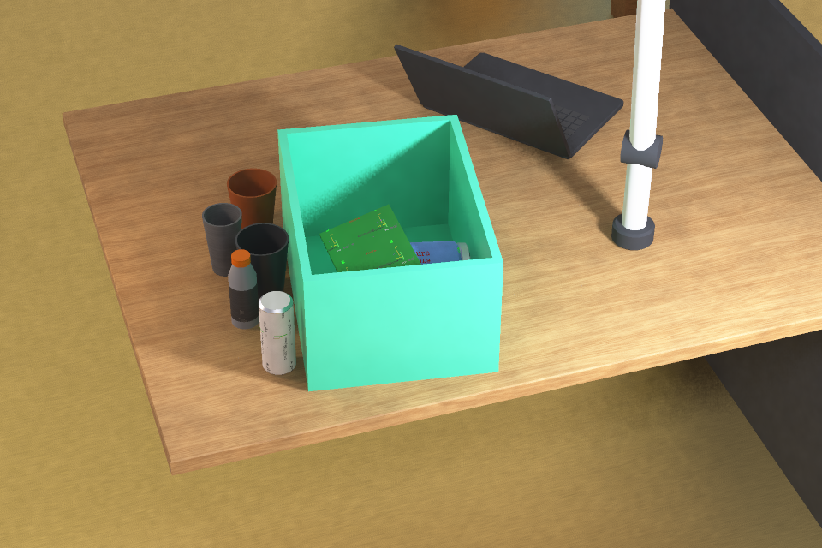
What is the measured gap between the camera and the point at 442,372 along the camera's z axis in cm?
274.1

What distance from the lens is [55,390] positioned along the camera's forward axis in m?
3.73

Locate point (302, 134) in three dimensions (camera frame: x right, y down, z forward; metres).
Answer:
(-0.178, -0.230, 2.889)

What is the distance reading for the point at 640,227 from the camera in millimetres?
2986

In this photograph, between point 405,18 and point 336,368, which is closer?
point 336,368

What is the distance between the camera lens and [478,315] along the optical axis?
8.791ft

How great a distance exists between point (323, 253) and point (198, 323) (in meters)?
0.27

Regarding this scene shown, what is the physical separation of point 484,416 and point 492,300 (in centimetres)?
104.5

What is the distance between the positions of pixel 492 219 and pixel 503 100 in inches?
8.75

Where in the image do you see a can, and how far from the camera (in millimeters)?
(277,332), 2692 millimeters

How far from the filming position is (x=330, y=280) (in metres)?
2.59

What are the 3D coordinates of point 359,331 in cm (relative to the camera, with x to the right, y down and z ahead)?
(-7.9, 8.8, 266.3)

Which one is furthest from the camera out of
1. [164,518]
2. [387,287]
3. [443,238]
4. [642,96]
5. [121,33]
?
[121,33]

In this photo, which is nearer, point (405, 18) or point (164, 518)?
point (164, 518)

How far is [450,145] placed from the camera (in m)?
2.94

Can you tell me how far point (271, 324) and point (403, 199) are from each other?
431 mm

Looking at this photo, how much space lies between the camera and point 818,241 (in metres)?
3.02

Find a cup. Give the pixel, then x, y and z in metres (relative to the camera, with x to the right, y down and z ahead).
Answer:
(222, 235), at (-0.309, -0.064, 2.878)

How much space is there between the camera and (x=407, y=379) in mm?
2740
